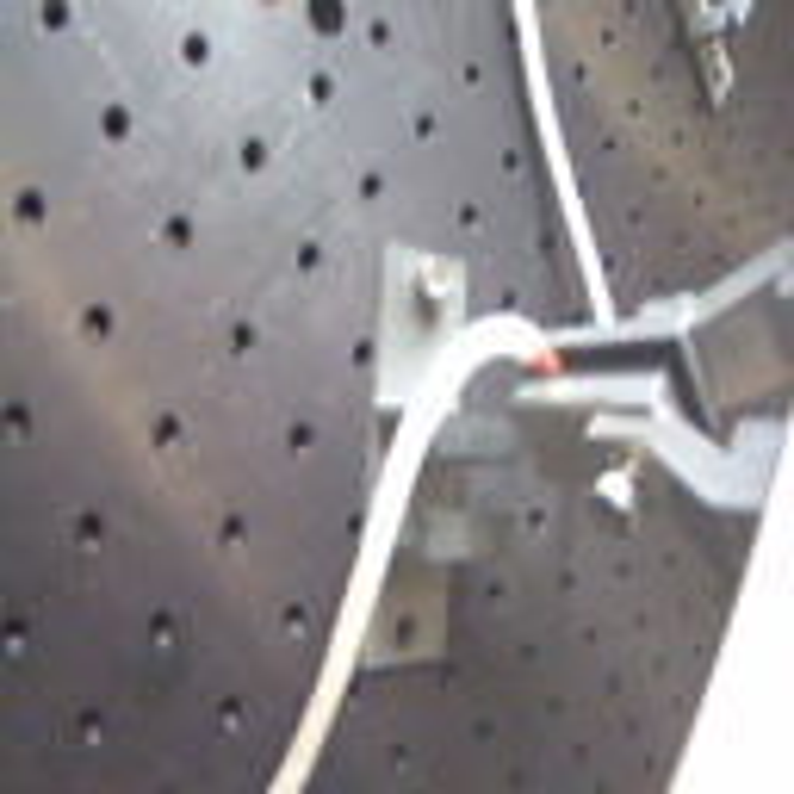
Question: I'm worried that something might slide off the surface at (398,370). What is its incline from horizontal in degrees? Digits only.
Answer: 1

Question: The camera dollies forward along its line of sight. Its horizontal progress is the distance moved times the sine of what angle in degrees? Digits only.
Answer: 35

